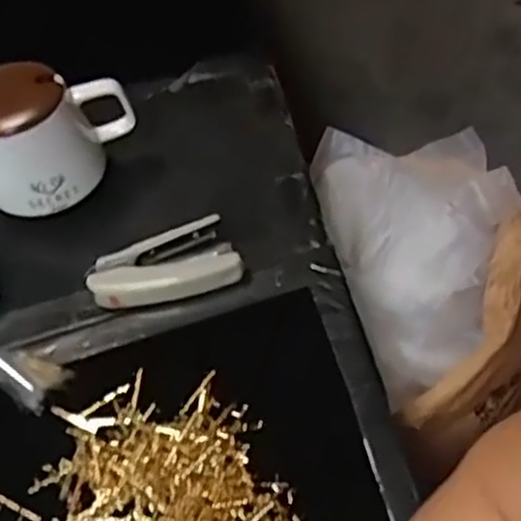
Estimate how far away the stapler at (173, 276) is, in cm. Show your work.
Opposite edges: (93, 296), (231, 245)
True size ≈ 10.3 cm
Size in the image = sqrt((231 - 93)^2 + (296 - 245)^2) = 147 px
Focal length ≈ 730 px
Depth = focal length * true size / size in the image = 730 * 10.3 / 147 = 51.1 cm
